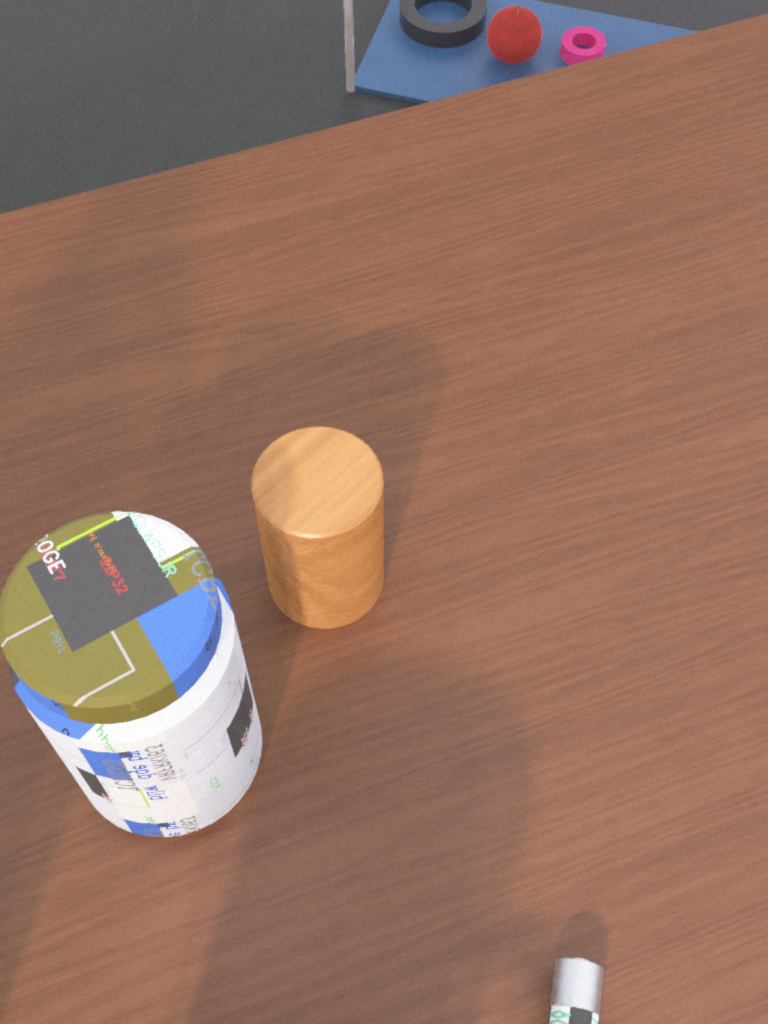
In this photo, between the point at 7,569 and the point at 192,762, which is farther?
the point at 7,569

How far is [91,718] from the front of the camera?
29.9 centimetres

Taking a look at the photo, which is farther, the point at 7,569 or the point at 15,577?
the point at 7,569

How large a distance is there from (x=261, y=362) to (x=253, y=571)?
0.094 m

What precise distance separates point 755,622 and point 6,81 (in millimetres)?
1434

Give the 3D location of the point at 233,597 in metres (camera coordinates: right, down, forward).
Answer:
(-0.053, 0.030, 0.429)

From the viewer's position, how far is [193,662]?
30.0 cm

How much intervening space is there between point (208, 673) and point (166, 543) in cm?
3.5

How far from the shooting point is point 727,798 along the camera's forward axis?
39.2 centimetres

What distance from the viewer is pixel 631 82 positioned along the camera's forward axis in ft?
1.857

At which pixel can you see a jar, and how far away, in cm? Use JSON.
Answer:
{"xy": [134, 670], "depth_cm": 29.6}

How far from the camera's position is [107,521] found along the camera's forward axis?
318 mm

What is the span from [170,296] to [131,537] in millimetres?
209

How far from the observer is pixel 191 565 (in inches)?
12.24

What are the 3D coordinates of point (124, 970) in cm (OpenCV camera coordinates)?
(-7.8, 13.8, 36.5)

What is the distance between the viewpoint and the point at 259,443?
18.22 inches

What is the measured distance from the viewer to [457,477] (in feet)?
1.492
